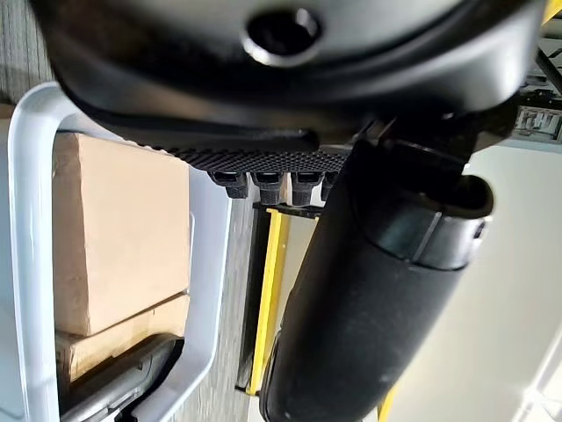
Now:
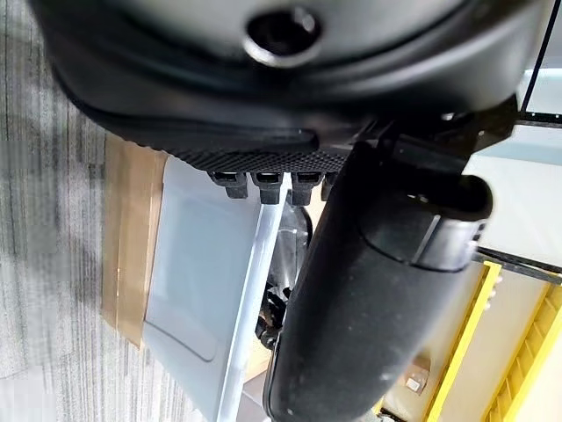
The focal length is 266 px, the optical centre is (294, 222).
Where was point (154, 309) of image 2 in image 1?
out of view
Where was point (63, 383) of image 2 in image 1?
out of view
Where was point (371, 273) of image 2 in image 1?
on the gripper
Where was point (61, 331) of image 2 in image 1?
out of view
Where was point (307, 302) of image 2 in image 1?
on the gripper
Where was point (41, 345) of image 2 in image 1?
out of view
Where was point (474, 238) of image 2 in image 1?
on the gripper
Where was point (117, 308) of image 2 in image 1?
out of view
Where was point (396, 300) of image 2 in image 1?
on the gripper
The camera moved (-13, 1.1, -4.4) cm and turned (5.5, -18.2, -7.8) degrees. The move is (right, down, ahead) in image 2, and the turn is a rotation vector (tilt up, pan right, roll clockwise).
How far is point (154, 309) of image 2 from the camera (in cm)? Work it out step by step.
Match in image 1: out of view, so can't triangulate
Depth by eye ≈ 56.1 cm
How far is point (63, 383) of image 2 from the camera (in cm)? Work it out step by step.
Match in image 1: out of view, so can't triangulate
Depth by eye ≈ 61.9 cm
